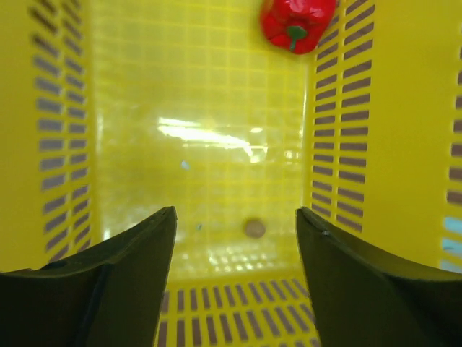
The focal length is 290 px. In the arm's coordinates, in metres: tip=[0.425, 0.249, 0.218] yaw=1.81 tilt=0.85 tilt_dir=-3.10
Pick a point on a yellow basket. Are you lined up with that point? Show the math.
Yellow basket: at (145, 105)
Where the gripper would land if lowered vertically: (200, 185)
Error right in the picture ≈ -0.061 m
Error up in the picture ≈ 0.091 m
Picture right, in the arm's axes = (cos(yaw), sin(yaw)) = (cos(1.81), sin(1.81)) = (-0.237, 0.972)
Picture up, in the arm's axes = (-sin(yaw), cos(yaw)) = (-0.972, -0.237)
Move = error right × picture right + error up × picture up = -0.061 × (-0.237, 0.972) + 0.091 × (-0.972, -0.237) = (-0.074, -0.081) m
Target = tip + move = (0.425, 0.249) + (-0.074, -0.081) = (0.351, 0.168) m
Distance to move = √((-0.074)² + (-0.081)²) = 0.110 m
Lined up (within 0.02 m)? 0.110 ≥ 0.02, so no
